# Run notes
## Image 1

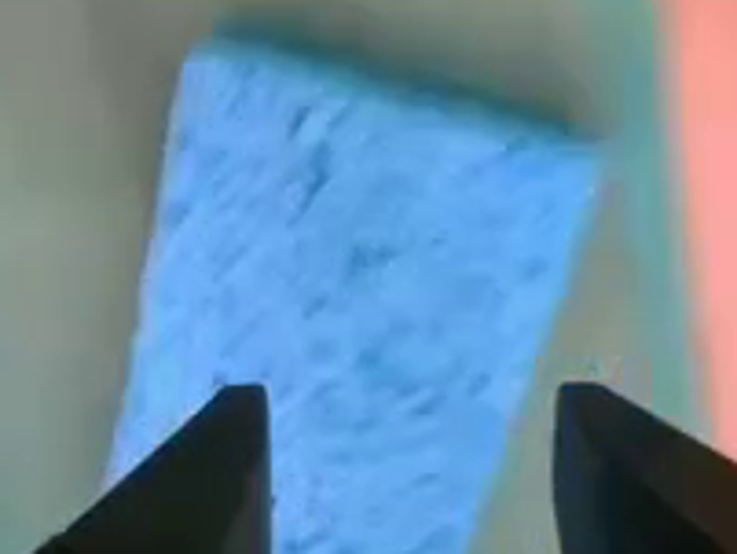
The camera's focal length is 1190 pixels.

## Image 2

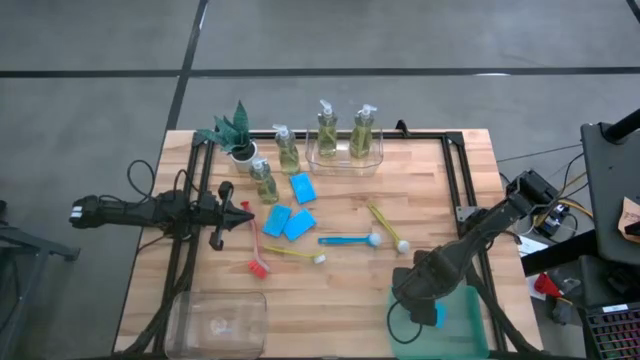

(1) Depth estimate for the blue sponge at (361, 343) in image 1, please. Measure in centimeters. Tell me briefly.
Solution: Around 18.7 cm.
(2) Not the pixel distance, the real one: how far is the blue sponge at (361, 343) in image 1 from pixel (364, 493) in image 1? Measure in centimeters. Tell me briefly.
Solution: It comes to 2.8 cm.
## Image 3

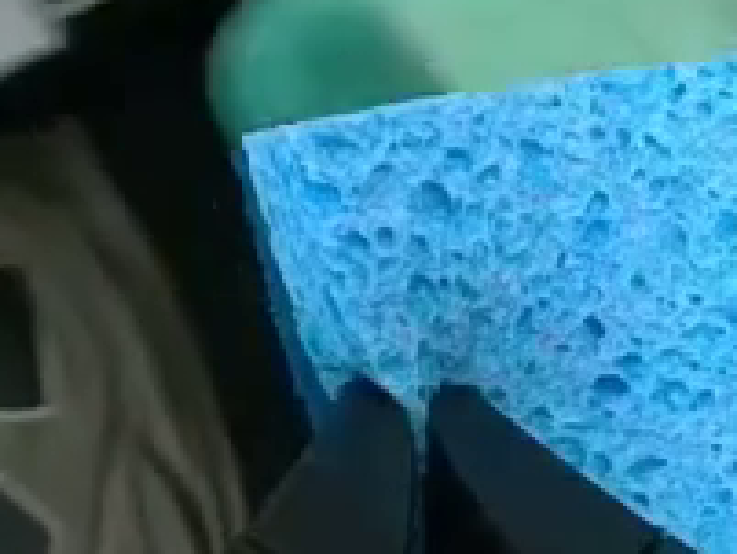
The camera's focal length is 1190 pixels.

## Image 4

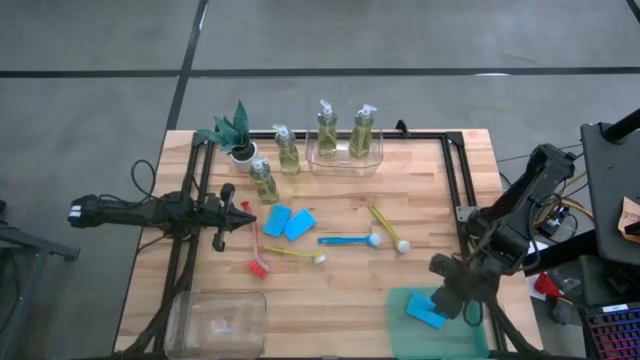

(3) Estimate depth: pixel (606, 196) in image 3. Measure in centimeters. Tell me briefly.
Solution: Pixel (606, 196) in image 3 sits about 11.5 cm away.
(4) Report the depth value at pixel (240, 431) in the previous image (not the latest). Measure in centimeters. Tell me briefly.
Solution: I'd say 62.8 cm.
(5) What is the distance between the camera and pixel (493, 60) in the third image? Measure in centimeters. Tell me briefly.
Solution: It's roughly 31.6 cm from the lens.
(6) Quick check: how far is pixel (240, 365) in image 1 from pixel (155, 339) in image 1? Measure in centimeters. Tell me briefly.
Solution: It comes to 1.4 cm.
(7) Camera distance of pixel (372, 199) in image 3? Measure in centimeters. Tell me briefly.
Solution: Roughly 11.0 cm.
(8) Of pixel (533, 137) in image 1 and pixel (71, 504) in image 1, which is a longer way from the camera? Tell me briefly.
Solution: Pixel (71, 504) in image 1 is deeper.
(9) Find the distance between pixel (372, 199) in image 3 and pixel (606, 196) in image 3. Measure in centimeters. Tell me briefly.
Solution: It's about 2.3 cm.
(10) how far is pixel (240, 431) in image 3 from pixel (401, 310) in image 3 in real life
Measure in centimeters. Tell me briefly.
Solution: The distance is about 53.0 cm.
